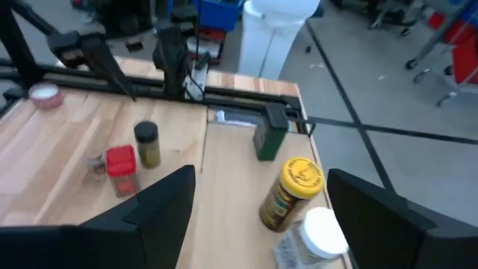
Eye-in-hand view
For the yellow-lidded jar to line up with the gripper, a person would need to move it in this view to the left.
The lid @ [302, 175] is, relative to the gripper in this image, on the right.
